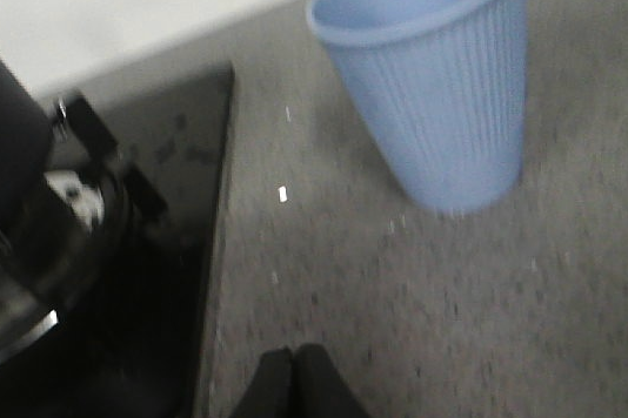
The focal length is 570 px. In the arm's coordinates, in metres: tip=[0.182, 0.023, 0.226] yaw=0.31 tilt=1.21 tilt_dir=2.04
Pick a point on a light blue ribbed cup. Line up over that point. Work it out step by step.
Light blue ribbed cup: pixel (425, 40)
Spot straight below the gripper: below the picture
Gap right in the picture ≈ 0.049 m
Gap up in the picture ≈ 0.121 m
Picture right, in the arm's axes = (cos(yaw), sin(yaw)) = (cos(0.31), sin(0.31)) = (0.952, 0.305)
Picture up, in the arm's axes = (-sin(yaw), cos(yaw)) = (-0.305, 0.952)
Move = gap right × picture right + gap up × picture up = 0.049 × (0.952, 0.305) + 0.121 × (-0.305, 0.952) = (0.010, 0.130) m
Target = tip + move = (0.182, 0.023) + (0.010, 0.130) = (0.192, 0.153) m
Length of the move = √(0.010² + 0.130²) = 0.130 m
Lined up before moving (within 0.02 m)? 0.130 ≥ 0.02, so no
